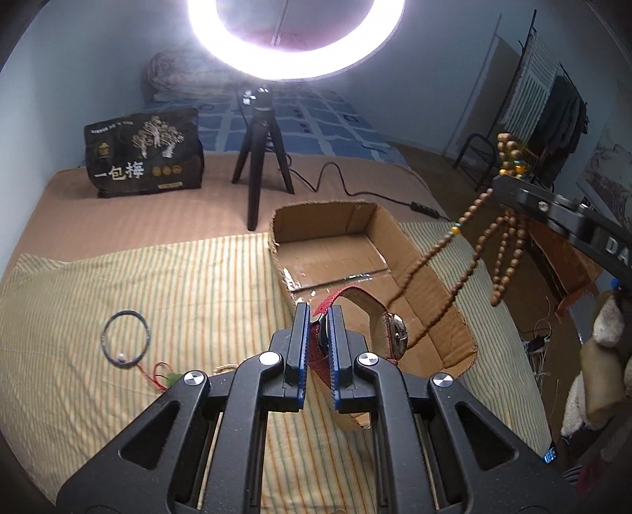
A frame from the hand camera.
[request] Does the dark bag @ (144,152) lie farther from the camera than the point at (354,61)?
[reply] yes
[request] Could you check if the point at (240,161) is closer to the camera than 200 mm?
[reply] no
[request] Can you tell how far the point at (306,261) is from the camera (mm)?
[reply] It's 320 mm away.
